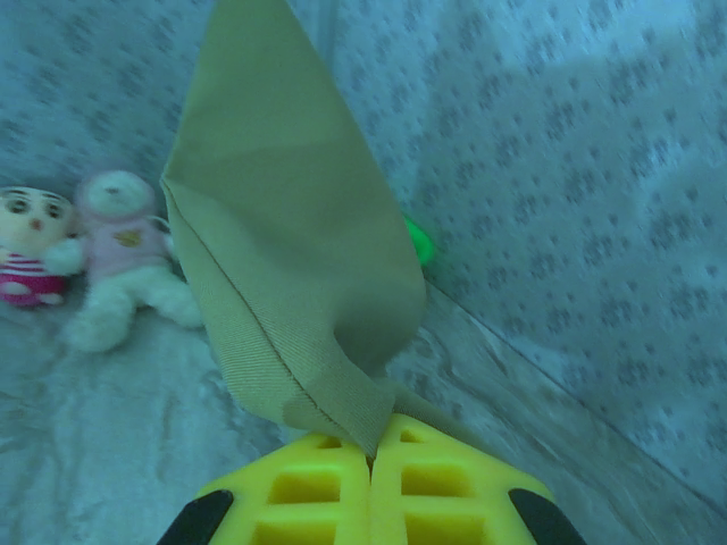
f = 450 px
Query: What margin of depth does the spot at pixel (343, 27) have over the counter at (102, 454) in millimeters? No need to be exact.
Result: 299
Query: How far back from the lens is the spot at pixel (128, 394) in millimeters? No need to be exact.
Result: 581
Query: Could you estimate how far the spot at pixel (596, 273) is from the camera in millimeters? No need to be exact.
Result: 586
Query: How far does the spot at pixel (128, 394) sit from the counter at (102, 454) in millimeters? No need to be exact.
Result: 84
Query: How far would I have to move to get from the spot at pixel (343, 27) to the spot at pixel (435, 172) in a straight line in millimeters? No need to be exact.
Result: 330
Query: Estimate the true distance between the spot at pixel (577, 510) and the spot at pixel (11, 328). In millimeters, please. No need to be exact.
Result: 808
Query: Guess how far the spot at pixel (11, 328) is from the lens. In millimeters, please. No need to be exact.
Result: 641
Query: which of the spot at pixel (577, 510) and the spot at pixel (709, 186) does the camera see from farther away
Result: spot at pixel (577, 510)
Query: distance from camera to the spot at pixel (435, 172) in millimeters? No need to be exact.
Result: 753
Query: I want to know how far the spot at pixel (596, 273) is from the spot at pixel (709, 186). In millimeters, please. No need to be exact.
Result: 164
